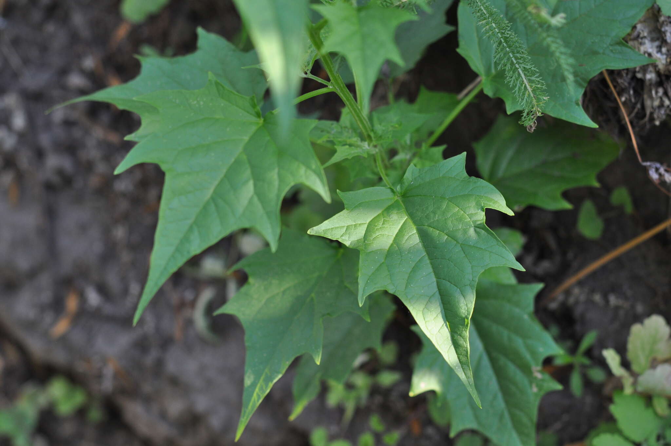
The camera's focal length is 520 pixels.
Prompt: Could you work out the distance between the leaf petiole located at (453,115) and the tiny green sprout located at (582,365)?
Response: A string stretched from the leaf petiole located at (453,115) to the tiny green sprout located at (582,365) would measure 6.4 in.

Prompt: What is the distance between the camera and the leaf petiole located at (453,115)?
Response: The camera is separated from the leaf petiole located at (453,115) by 9.7 in.

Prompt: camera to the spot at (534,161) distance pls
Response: Relative to the camera, the spot at (534,161) sits at a depth of 10.6 in.

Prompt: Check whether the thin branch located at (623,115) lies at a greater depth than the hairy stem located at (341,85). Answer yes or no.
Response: Yes

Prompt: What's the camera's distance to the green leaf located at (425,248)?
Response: From the lens, the green leaf located at (425,248) is about 7.6 in away.

